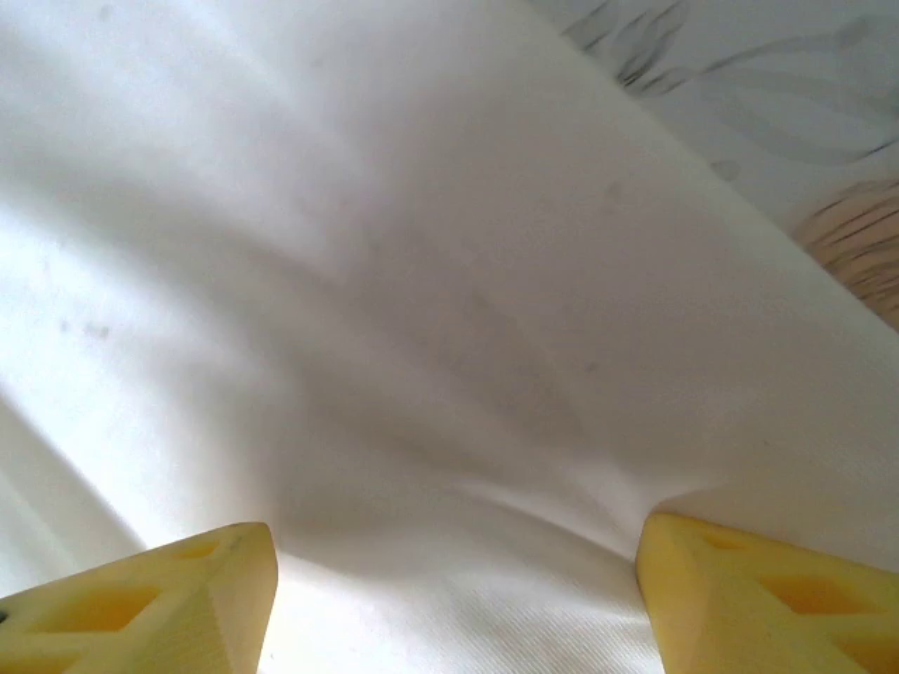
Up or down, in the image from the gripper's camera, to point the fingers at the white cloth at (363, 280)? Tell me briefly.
Should be up.

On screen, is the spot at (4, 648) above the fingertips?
No.

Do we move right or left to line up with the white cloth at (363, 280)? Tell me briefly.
Left, as far as I can tell.

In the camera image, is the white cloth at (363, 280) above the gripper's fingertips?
Yes.

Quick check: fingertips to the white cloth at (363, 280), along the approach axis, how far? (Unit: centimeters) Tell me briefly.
Close to 2.3 cm.

